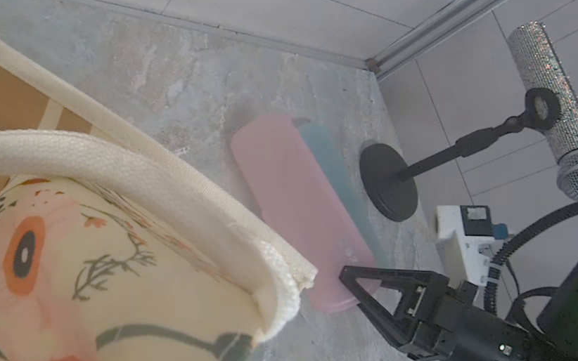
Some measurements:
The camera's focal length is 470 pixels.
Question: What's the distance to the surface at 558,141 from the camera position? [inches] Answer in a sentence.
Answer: The z-distance from the camera to the surface at 558,141 is 24.1 inches.

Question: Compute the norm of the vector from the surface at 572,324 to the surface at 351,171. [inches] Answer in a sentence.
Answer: As the crow flies, the surface at 572,324 to the surface at 351,171 is 12.6 inches.

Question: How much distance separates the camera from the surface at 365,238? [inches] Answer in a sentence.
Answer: The surface at 365,238 sits 26.6 inches from the camera.

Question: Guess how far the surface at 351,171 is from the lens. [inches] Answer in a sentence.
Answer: From the viewpoint of this photo, the surface at 351,171 is 28.2 inches away.

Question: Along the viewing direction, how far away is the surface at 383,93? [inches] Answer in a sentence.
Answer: From where the picture was taken, the surface at 383,93 is about 35.9 inches away.

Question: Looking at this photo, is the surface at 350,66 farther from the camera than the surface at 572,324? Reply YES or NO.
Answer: YES.

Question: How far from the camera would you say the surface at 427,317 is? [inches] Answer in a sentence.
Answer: The image puts the surface at 427,317 at a depth of 18.3 inches.

